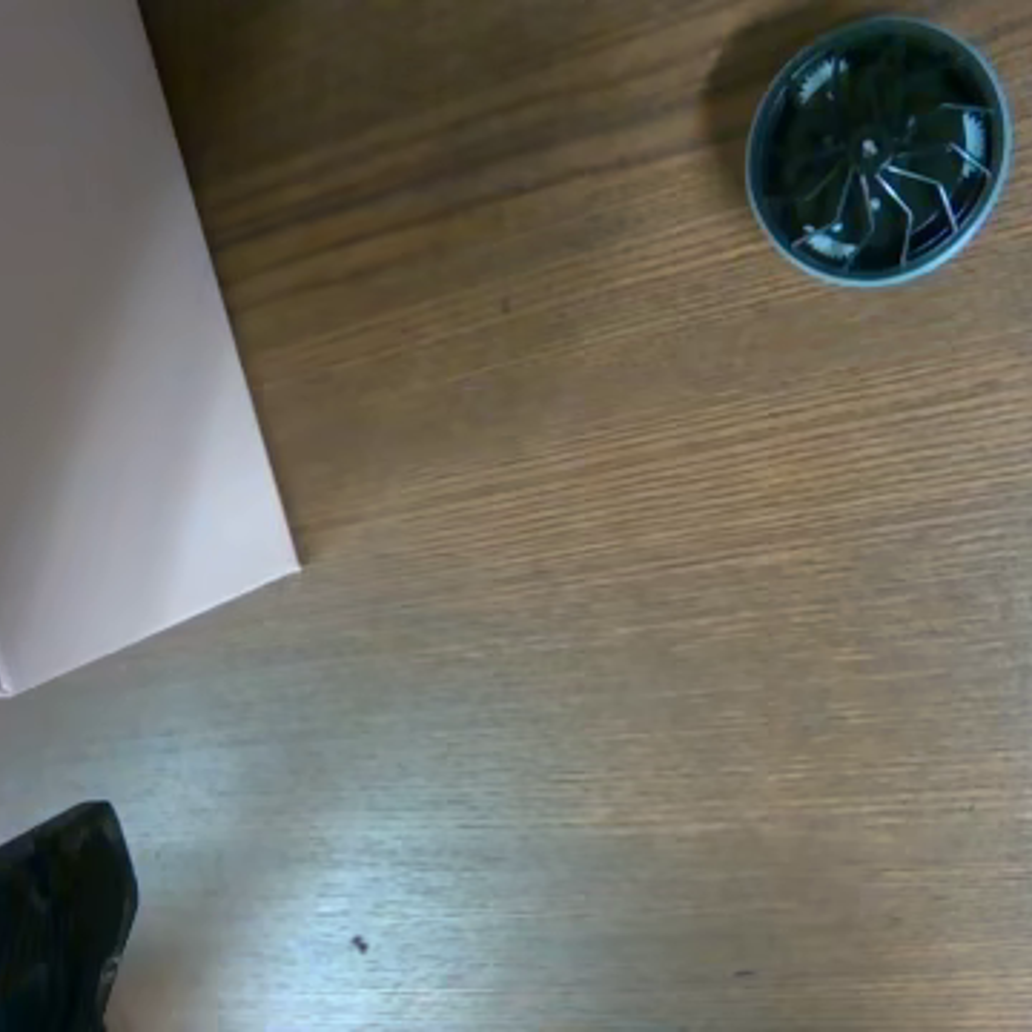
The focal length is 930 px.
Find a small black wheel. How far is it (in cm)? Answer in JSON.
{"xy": [881, 130], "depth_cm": 18.6}
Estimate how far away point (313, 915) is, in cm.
32.6
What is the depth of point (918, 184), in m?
0.187
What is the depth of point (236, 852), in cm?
33.2
